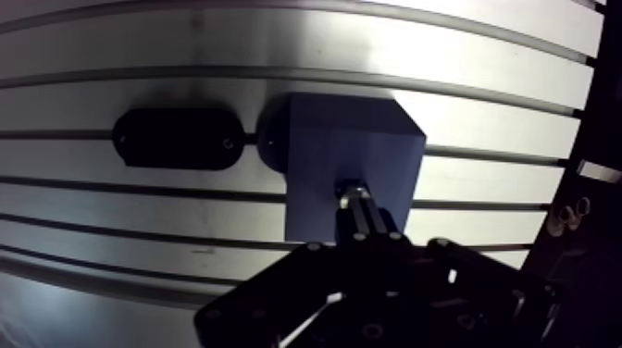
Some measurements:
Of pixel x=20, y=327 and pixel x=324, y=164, pixel x=324, y=164 is higher.
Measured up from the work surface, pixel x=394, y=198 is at seventy-one millimetres.
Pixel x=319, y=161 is sixty-nine millimetres above the work surface.
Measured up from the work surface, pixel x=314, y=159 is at sixty-nine millimetres.
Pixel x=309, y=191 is seventy millimetres above the work surface.
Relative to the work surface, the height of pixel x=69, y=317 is fifteen millimetres.
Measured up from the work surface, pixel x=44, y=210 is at zero millimetres.
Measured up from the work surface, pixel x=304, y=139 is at sixty-nine millimetres.
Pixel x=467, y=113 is zero millimetres above the work surface.
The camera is two hundred forty millimetres above the work surface.
